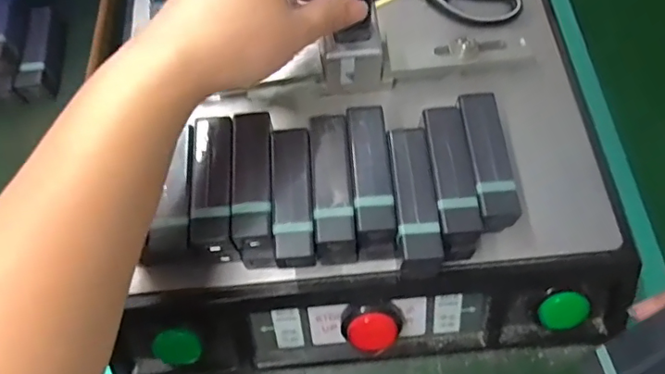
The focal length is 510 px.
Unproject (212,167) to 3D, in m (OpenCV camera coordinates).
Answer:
(-0.078, -0.013, 0.335)

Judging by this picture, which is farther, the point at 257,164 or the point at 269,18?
the point at 257,164

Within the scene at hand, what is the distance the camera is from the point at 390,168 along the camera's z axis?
0.329 metres

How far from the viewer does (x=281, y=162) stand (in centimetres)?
33.8

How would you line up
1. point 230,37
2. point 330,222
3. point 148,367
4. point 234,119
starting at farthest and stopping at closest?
point 148,367
point 234,119
point 330,222
point 230,37

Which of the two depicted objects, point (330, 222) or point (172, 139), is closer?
point (172, 139)

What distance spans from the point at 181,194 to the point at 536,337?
0.944ft

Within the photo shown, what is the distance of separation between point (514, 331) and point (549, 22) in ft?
0.855

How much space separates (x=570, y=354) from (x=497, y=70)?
0.227m

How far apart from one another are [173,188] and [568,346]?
1.052 ft

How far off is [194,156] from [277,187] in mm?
59

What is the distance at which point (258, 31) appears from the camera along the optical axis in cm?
26.8

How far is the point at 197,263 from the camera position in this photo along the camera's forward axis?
1.166 ft

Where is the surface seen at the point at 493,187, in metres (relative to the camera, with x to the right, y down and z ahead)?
(0.100, 0.000, 0.321)

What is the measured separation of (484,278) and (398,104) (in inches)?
5.89

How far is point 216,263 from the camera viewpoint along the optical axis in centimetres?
35.7

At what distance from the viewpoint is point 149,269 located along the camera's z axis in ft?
1.152

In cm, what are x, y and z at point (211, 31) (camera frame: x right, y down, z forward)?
(-5.9, -7.5, 25.0)

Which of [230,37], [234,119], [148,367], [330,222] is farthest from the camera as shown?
[148,367]

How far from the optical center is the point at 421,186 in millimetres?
324

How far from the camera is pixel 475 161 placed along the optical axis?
329mm

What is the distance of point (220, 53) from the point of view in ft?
0.843

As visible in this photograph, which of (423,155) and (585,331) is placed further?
(585,331)
